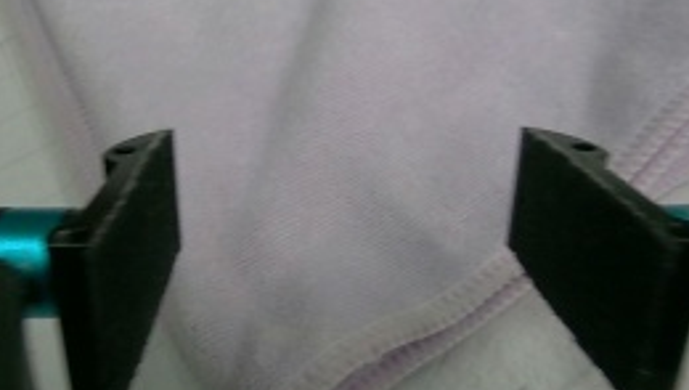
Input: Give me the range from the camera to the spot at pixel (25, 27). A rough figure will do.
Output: Its depth is about 8 in.
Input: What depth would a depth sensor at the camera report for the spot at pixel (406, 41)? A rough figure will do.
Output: Close to 7 in.
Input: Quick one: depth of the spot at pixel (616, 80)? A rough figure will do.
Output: 6 in or so.
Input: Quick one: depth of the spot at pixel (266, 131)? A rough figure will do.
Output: About 6 in from the camera.
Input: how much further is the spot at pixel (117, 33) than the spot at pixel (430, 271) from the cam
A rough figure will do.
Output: It's 2 in deeper.
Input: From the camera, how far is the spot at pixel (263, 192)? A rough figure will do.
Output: Approximately 6 in.
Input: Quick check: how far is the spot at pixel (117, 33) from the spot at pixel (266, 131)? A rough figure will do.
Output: 3 in or so.
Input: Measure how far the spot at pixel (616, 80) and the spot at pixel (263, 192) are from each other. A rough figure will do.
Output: approx 4 in
